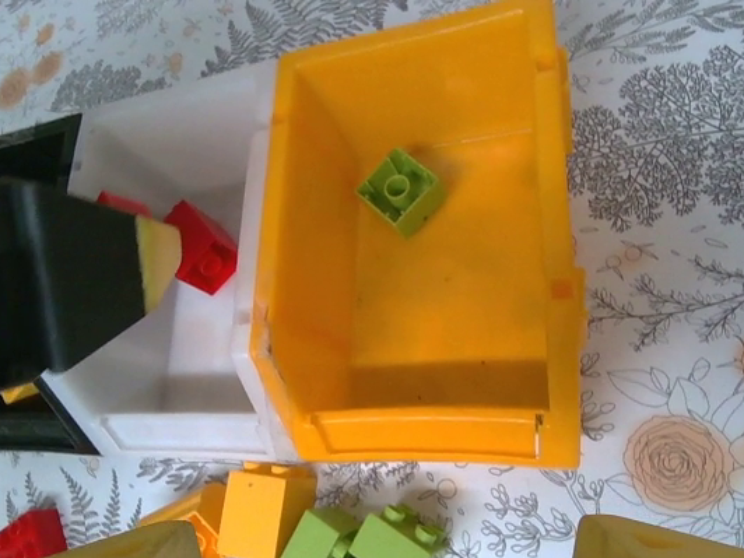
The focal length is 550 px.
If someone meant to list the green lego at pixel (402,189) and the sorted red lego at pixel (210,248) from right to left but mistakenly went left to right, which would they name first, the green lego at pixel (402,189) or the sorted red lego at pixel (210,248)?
The sorted red lego
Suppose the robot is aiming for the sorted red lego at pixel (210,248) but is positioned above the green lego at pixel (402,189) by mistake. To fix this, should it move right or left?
Left
